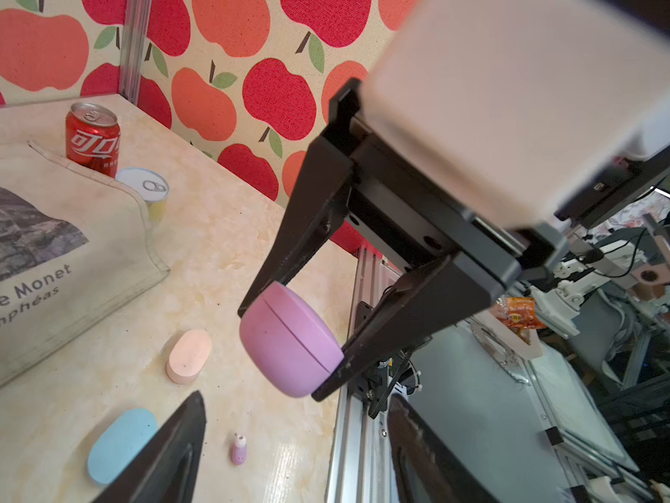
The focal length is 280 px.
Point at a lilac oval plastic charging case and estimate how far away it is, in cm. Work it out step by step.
Position in the image: (291, 346)
Edges: (251, 305), (325, 379)
Size in the image = √((325 - 251)² + (379 - 305)²) = 105 px
Actual size ≈ 3.7 cm
Depth = focal length × actual size / size in the image = 280 × 3.7 / 105 = 9.9 cm
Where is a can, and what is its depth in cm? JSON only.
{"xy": [93, 128], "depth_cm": 38.5}
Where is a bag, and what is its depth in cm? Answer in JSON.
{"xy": [26, 252], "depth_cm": 27.1}
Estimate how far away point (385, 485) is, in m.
0.372
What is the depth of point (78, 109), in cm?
39.1
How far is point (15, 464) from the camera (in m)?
0.232
